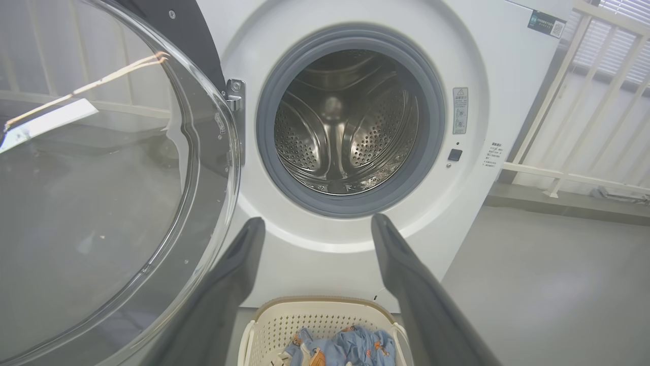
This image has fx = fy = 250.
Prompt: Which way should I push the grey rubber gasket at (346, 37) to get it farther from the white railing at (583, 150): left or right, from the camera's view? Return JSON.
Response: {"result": "left"}

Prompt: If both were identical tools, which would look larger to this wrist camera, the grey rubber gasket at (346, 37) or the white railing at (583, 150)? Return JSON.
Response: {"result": "the grey rubber gasket"}

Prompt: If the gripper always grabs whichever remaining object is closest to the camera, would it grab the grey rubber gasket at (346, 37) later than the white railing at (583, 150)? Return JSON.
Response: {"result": "no"}

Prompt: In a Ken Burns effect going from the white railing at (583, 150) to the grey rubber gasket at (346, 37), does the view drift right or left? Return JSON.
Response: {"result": "left"}

